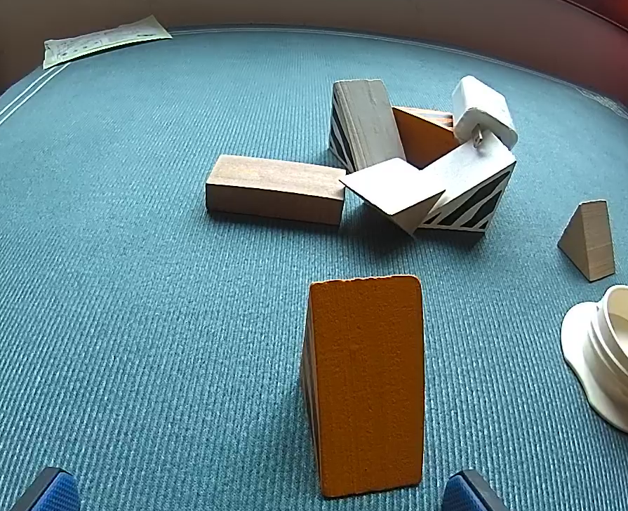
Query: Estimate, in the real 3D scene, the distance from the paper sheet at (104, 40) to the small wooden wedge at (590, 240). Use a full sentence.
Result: The distance of the paper sheet at (104, 40) from the small wooden wedge at (590, 240) is about 50.0 cm.
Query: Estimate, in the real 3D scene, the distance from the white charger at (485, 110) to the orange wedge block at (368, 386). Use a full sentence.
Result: The distance of the white charger at (485, 110) from the orange wedge block at (368, 386) is about 15.2 cm.
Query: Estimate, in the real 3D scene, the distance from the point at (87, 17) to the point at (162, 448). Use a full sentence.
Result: The distance of the point at (87, 17) from the point at (162, 448) is about 61.3 cm.
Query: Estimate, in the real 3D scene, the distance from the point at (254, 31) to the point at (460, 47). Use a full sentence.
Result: The distance of the point at (254, 31) from the point at (460, 47) is about 26.8 cm.
